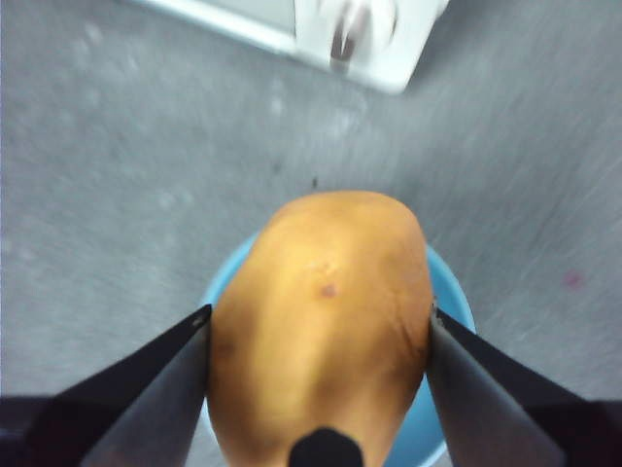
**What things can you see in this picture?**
A golden-brown lumpy object, gripper fingers, a blue round dish, a grey surface, a white object

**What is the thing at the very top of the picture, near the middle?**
Part of a white object with a knob

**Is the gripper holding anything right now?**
Yes, it appears to be holding a golden-brown, lumpy object that looks like a potato.

**Given the spot at <214, 95> and the potato located at <321, 317>, return the one farther from the camera. Answer in JSON.**
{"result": "spot at <214, 95>"}

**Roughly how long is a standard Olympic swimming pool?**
50 metres

